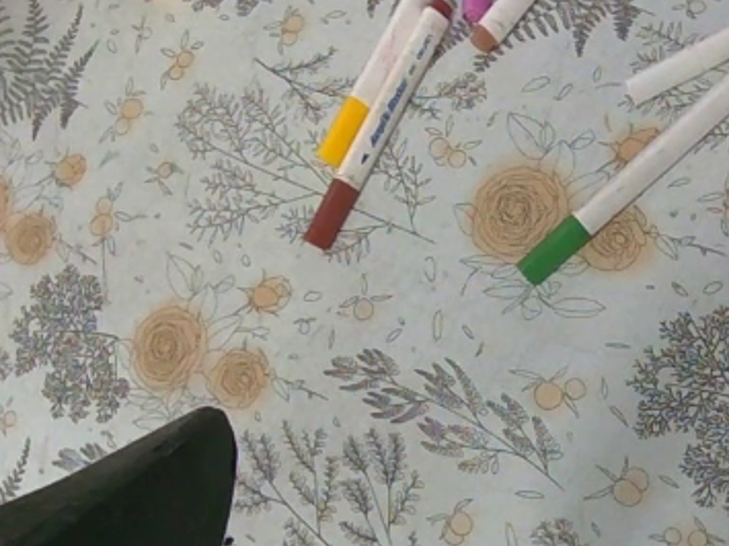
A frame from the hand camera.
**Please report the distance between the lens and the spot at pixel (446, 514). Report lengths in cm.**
34.3 cm

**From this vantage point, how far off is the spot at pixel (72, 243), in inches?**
18.1 in

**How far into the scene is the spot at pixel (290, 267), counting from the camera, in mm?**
404 mm

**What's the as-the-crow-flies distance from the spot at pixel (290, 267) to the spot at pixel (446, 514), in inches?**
5.1 in

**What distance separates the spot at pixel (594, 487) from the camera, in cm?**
32.2 cm

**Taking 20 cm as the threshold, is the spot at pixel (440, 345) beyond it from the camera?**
yes

